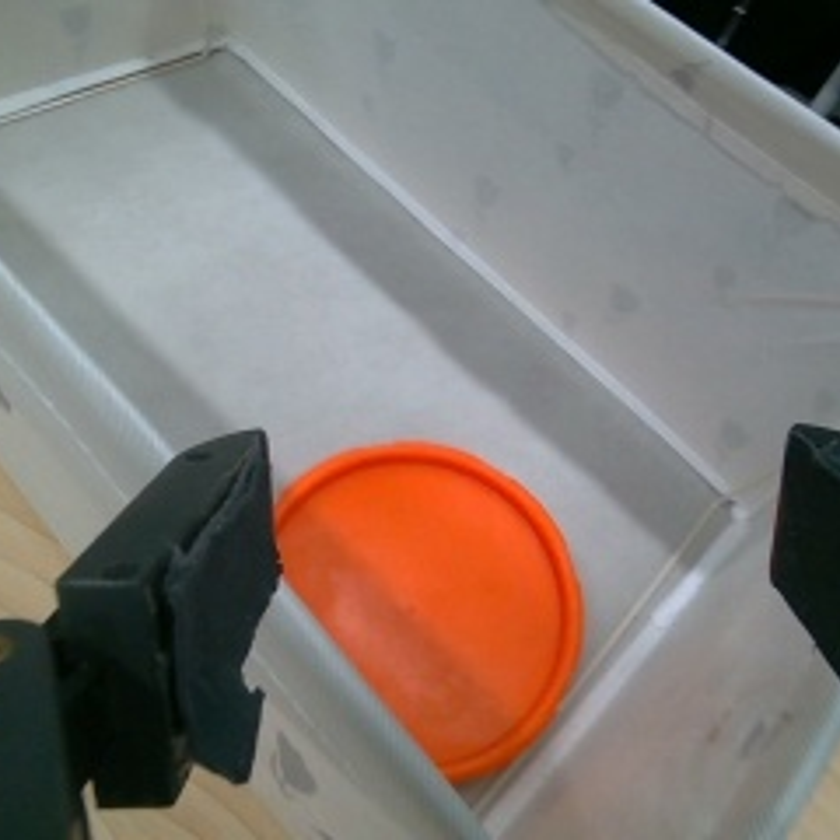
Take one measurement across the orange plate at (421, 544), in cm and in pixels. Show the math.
Actual span ~ 15.1 cm
Edge pixels: (343, 454), (551, 713)
Span in pixels = sqrt((551 - 343)**2 + (713 - 454)**2) = 332 px
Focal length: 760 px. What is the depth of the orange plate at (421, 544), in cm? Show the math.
Depth = focal length * actual span / span in pixels = 760 * 15.1 / 332 = 34.6 cm
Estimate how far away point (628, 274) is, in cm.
40.1
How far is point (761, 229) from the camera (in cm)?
33.9
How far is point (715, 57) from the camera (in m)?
0.307
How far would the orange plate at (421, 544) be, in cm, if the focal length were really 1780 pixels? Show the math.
Depth = focal length * actual span / span in pixels = 1780 * 15.1 / 332 = 81.0 cm
